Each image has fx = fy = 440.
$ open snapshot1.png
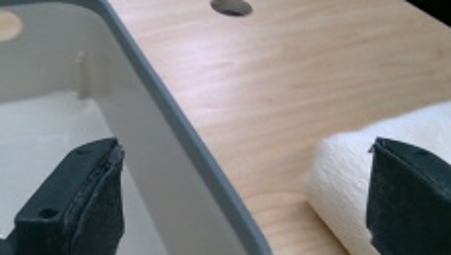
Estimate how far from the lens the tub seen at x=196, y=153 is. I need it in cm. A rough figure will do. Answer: 20
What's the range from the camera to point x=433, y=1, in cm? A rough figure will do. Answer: 117
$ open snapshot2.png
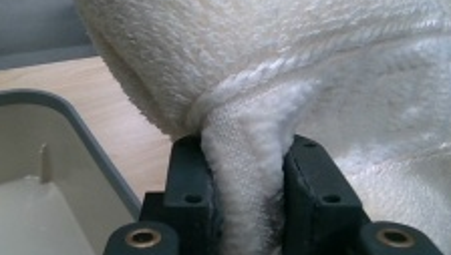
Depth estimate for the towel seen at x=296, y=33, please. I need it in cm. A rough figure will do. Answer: 10
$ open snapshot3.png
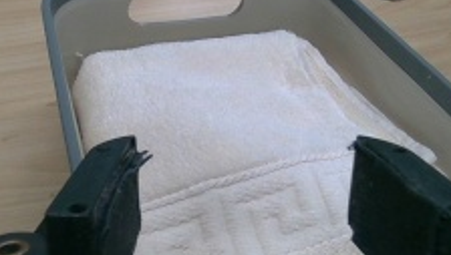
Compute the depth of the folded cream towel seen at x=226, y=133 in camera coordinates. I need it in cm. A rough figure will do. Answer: 23
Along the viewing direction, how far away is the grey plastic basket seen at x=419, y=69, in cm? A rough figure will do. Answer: 25
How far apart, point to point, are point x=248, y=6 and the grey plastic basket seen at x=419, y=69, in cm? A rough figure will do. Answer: 13
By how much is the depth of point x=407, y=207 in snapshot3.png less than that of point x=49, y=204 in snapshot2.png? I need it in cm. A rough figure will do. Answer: 27
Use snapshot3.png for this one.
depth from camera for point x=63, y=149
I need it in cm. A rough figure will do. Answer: 28
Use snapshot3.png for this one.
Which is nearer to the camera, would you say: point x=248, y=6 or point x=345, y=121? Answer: point x=345, y=121
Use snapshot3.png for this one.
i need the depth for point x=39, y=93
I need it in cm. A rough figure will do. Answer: 31
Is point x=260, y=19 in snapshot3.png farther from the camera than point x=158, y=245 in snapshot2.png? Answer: yes
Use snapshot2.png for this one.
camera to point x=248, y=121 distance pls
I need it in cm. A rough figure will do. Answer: 9
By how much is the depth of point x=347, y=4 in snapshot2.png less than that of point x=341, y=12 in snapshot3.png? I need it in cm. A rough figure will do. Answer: 19
